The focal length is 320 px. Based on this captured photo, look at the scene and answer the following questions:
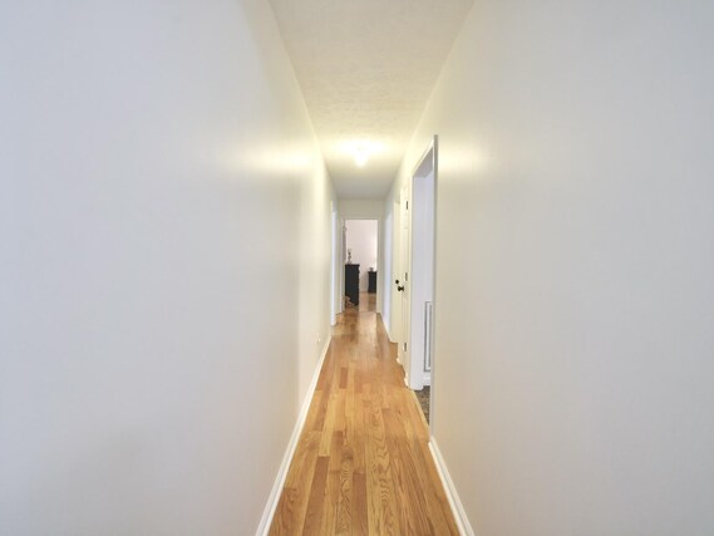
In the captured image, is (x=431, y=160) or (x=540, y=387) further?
(x=431, y=160)

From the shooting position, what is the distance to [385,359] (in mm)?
3899

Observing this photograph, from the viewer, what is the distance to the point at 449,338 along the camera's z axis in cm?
176

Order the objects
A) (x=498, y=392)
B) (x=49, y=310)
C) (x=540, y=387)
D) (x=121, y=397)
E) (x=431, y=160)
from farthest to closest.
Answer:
(x=431, y=160) → (x=498, y=392) → (x=540, y=387) → (x=121, y=397) → (x=49, y=310)

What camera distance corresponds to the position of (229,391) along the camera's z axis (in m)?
1.03

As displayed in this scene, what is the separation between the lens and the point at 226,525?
1.01 m

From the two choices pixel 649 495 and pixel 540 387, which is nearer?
pixel 649 495

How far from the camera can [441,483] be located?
1.78 metres

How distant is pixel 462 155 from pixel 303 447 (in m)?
2.00

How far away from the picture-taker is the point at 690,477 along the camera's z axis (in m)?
0.51

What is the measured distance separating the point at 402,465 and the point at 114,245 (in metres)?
1.98

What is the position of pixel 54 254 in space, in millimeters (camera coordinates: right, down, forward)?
(-425, -19, 440)

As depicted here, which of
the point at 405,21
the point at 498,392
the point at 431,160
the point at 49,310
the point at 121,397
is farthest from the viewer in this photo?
the point at 431,160

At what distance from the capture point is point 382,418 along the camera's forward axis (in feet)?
8.15

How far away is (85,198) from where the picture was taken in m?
0.49

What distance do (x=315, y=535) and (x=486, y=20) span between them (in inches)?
90.7

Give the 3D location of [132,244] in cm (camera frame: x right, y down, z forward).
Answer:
(-42, -4, 59)

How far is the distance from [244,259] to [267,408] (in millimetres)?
752

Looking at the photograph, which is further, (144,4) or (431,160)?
(431,160)

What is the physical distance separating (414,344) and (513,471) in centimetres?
198

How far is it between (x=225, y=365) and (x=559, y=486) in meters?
0.97

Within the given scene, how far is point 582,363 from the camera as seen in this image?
2.42ft

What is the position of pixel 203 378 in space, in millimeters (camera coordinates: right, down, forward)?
(-419, 302, 866)
